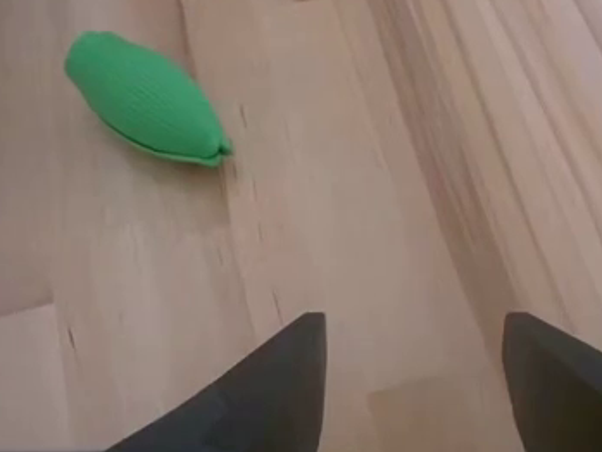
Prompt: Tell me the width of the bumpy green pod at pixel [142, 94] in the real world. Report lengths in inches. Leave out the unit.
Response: 1.8

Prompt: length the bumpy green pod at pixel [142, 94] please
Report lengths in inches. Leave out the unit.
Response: 3.7

